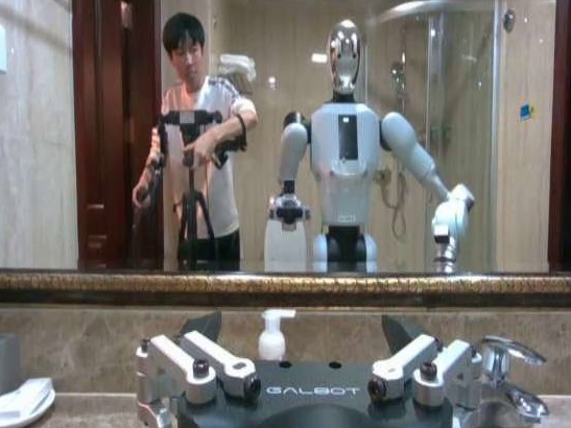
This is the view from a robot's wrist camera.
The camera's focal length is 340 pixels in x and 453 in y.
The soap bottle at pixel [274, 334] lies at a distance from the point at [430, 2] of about 2.43 m.
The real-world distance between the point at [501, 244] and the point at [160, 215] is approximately 2.20 m.
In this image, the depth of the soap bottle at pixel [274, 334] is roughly 0.55 m.
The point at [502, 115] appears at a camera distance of 2.25 m.
